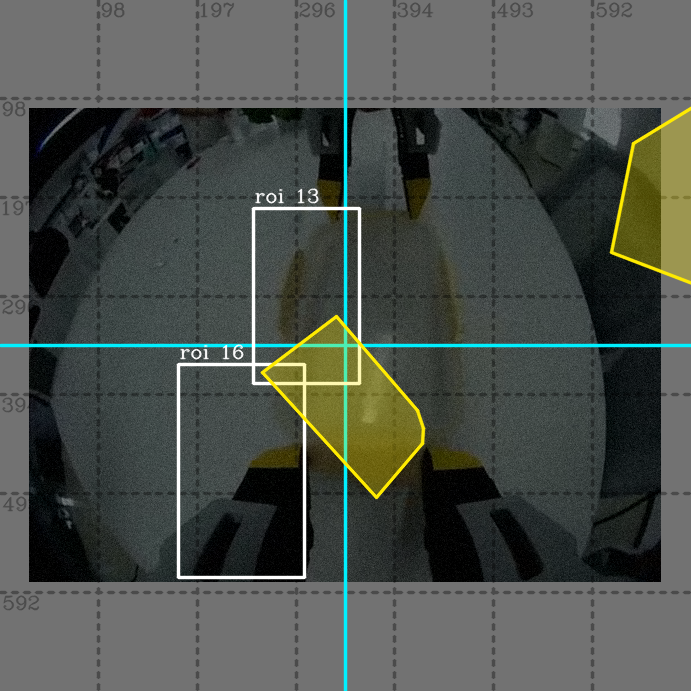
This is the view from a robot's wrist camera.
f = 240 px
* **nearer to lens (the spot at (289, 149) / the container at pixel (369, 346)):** The container at pixel (369, 346)
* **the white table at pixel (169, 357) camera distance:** 8.2 inches
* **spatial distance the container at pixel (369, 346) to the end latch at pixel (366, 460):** 2.8 inches
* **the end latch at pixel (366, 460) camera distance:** 4.2 inches
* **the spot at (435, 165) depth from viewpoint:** 11.2 inches
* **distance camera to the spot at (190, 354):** 8.1 inches
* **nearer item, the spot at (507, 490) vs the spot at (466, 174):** The spot at (507, 490)
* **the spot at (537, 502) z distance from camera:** 4.1 inches
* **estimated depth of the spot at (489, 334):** 6.5 inches
